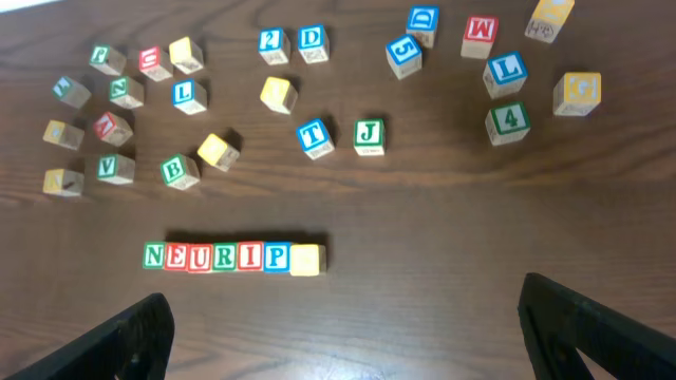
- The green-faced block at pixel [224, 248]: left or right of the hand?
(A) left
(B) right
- (A)
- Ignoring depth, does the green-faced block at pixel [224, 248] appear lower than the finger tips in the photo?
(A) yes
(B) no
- (B)
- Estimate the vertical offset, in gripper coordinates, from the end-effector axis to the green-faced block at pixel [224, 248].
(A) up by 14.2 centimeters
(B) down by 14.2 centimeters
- (B)
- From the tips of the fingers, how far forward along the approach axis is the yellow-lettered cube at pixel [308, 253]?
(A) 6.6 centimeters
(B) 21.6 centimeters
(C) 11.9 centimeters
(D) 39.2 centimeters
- (B)
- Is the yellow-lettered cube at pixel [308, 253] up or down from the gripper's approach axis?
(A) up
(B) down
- (B)
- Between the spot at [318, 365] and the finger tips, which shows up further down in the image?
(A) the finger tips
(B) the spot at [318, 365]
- (B)
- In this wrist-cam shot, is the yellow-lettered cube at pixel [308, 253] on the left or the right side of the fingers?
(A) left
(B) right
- (A)
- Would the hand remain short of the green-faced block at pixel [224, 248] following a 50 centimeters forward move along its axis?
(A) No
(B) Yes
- (A)
